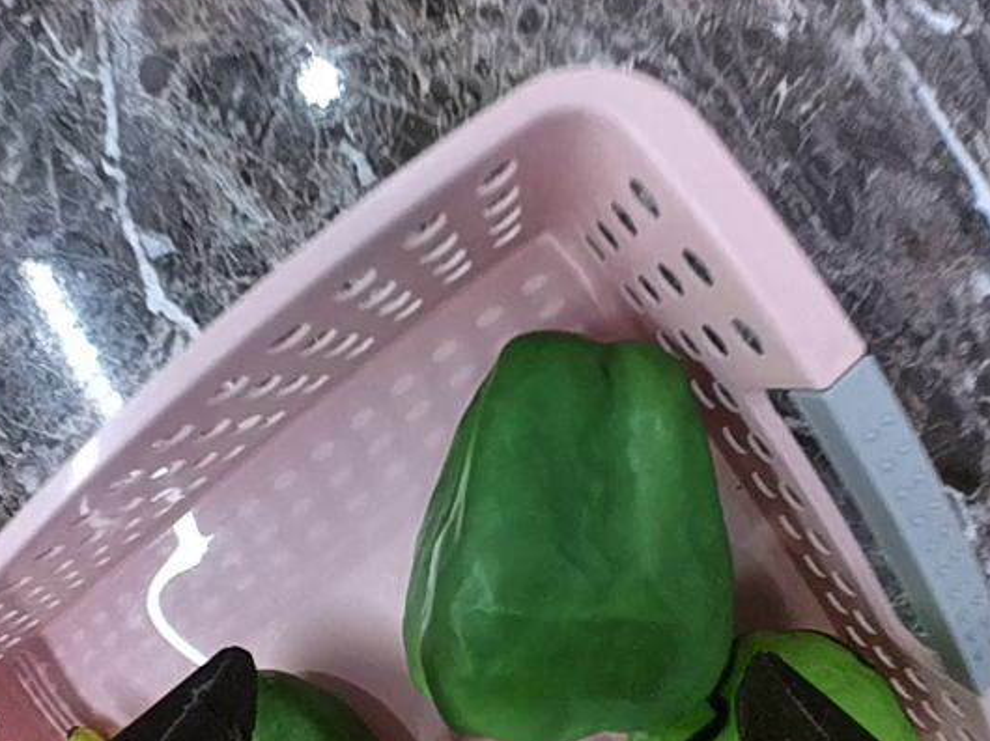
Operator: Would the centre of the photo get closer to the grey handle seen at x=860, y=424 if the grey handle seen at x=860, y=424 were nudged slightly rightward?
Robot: no
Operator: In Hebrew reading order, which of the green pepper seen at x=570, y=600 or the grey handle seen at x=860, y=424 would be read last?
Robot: the green pepper
